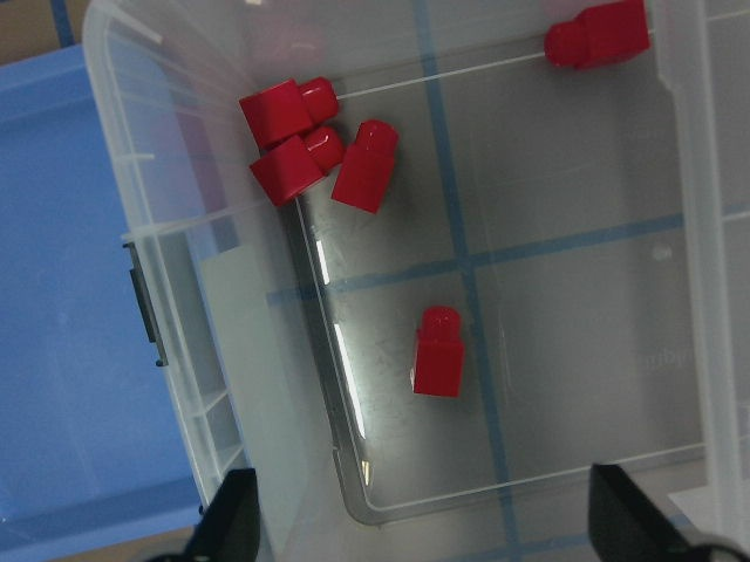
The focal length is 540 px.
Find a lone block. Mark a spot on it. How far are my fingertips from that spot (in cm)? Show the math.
Where the fingertips would meet: pixel (420, 477), depth: about 16.0 cm
Lone block: pixel (441, 350), depth: about 36.1 cm
Ahead = object depth - fingertip depth = 36.1 - 16.0 = 20.1 cm
Right of the fingertips: about 2.9 cm
Down from the fingertips: about -1.3 cm
Total distance = sqrt(ahead^2 + right^2 + down^2) = sqrt(20.1^2 + 2.9^2 + (-1.3)^2) = 20.3 cm
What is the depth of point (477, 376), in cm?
39.9
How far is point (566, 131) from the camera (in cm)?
36.8
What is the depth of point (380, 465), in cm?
41.0
